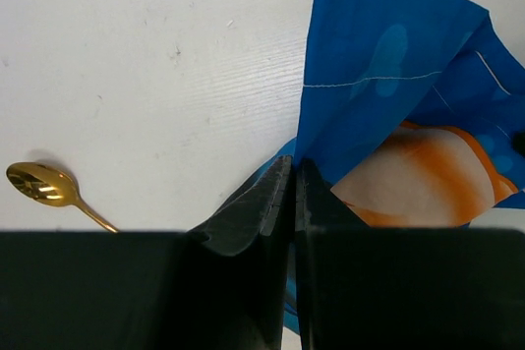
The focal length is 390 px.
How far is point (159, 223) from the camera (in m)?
0.388
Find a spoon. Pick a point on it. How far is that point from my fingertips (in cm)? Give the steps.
Where the fingertips would meet: pixel (296, 165), depth ≈ 14.9 cm
Spoon: pixel (42, 183), depth ≈ 37.7 cm
Ahead = object depth − fingertip depth = 37.7 − 14.9 = 22.8 cm
Right of the fingertips ≈ -26.0 cm
Down from the fingertips ≈ 4.4 cm
Distance = √(ahead² + right² + down²) = √(22.8² + (-26.0)² + 4.4²) = 34.9 cm
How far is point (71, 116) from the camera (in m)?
0.389
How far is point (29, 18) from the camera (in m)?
0.385
